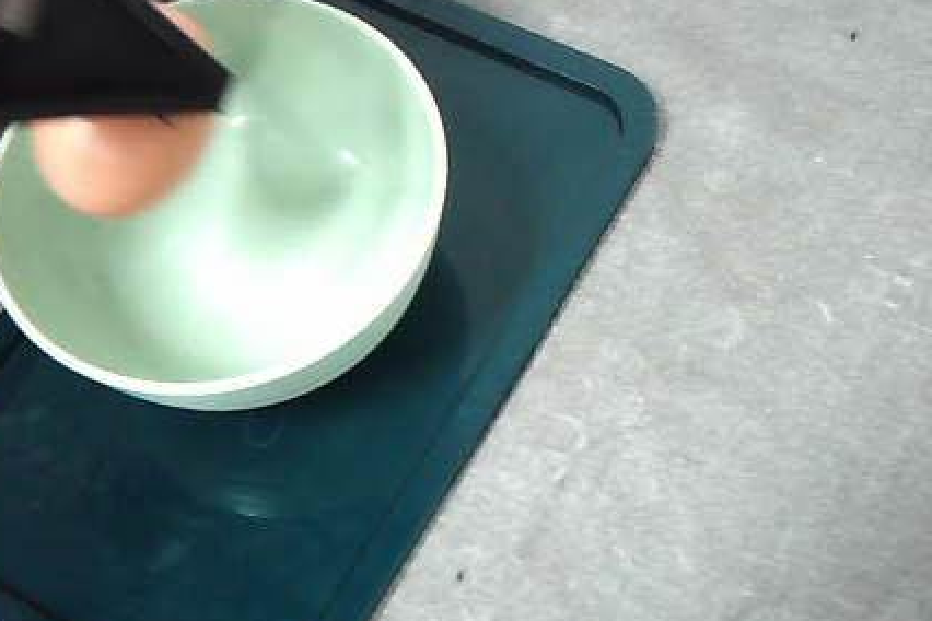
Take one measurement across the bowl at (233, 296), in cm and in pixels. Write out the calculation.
True span ≈ 13.0 cm
Opposite edges: (43, 349), (417, 71)
Span in the image = √((417 − 43)² + (349 − 71)²) = 466 px
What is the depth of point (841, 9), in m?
0.359
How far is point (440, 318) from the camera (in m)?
0.328
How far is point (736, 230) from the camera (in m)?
0.333
